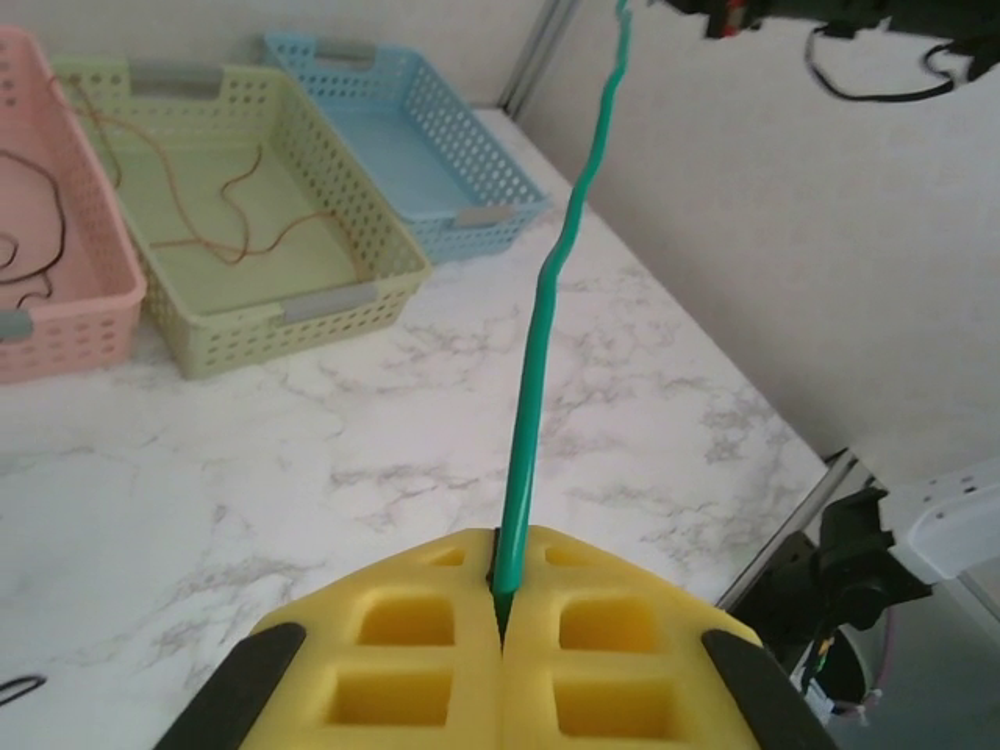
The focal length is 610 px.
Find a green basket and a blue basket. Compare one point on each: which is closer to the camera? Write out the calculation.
Green basket: at (255, 319), depth: about 41.7 cm
Blue basket: at (463, 196), depth: about 75.5 cm
Comparison: 41.7 < 75.5
Closer: green basket
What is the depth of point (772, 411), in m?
0.776
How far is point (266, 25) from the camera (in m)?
0.652
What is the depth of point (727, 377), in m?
0.779
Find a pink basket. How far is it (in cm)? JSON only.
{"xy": [78, 327], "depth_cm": 38.2}
